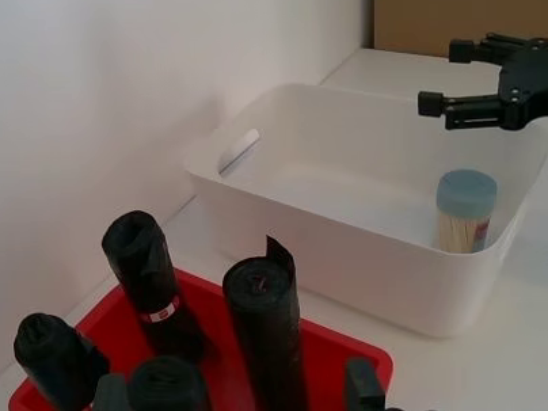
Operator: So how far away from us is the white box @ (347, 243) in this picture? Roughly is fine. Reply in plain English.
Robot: Seen from the camera, the white box @ (347, 243) lies at a depth of 0.45 m.
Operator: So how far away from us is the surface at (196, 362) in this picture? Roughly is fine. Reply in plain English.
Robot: Seen from the camera, the surface at (196, 362) lies at a depth of 0.47 m.
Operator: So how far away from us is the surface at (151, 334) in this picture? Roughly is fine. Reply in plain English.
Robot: Seen from the camera, the surface at (151, 334) lies at a depth of 0.43 m.
